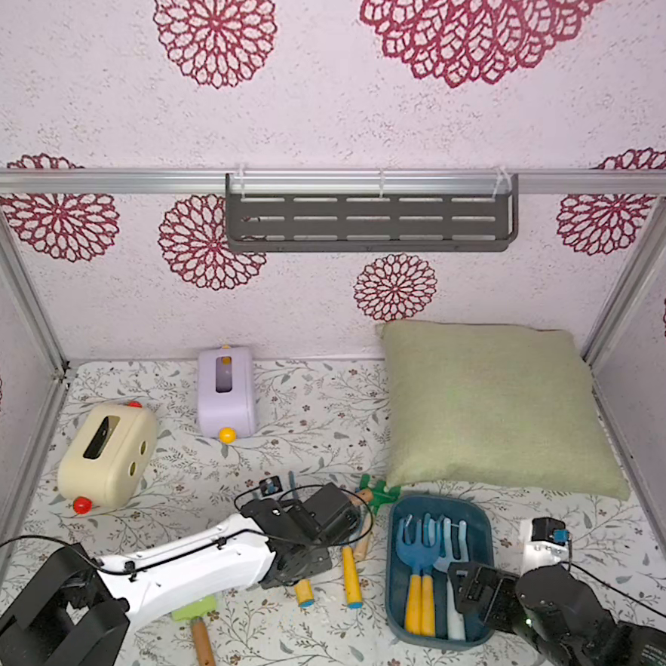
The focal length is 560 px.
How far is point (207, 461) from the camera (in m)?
1.07
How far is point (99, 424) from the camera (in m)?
1.01
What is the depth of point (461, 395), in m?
1.01
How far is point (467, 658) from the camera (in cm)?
84.6
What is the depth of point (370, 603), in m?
0.90
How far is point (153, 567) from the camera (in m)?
0.50
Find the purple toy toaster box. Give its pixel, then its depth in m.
(226, 400), 1.050 m
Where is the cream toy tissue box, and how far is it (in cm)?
(107, 451), 97.0 cm
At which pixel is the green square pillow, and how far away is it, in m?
(483, 406), 0.996 m
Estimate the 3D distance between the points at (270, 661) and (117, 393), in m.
0.64
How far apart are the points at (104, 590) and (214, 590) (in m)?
0.12
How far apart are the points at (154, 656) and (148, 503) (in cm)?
27.2
